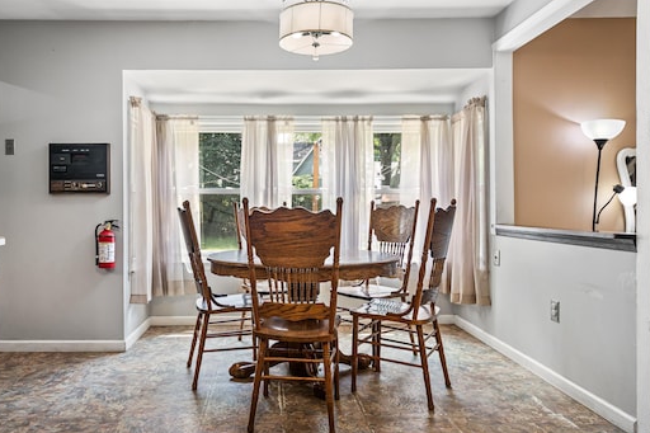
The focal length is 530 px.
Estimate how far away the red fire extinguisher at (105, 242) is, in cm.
390.0
